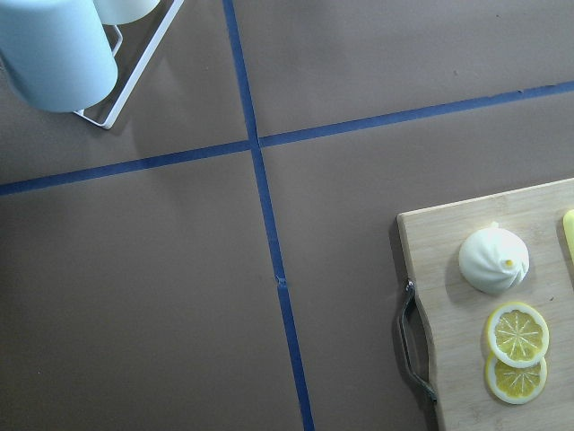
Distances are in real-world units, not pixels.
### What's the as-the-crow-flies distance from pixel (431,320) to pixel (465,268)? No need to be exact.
58mm

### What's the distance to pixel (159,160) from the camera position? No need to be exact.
396mm

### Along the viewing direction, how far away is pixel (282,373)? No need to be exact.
396mm

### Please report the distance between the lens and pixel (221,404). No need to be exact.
393mm

